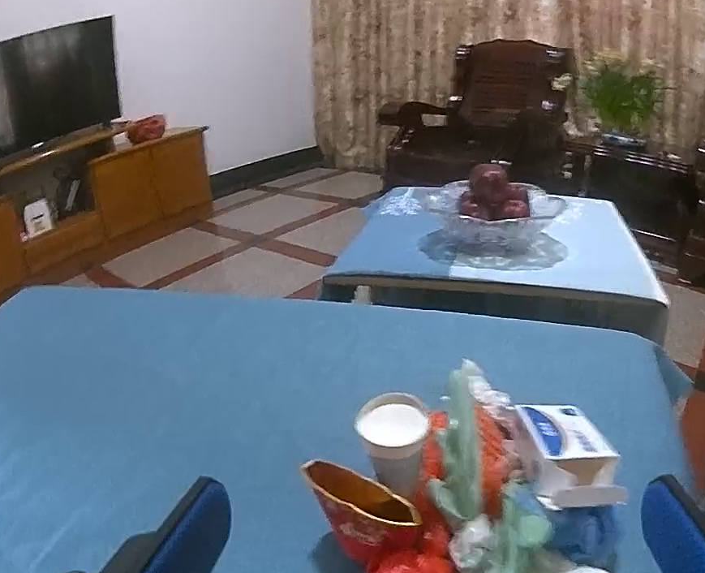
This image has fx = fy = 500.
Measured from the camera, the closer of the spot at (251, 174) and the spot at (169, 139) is the spot at (169, 139).
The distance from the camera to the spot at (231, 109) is 3.54 metres.
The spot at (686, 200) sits 1.84 metres from the camera.
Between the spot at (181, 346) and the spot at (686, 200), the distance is 2.12 metres.
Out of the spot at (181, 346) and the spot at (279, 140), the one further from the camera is the spot at (279, 140).
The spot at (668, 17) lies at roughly 2.03 metres from the camera.
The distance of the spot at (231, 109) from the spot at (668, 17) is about 2.97 metres.
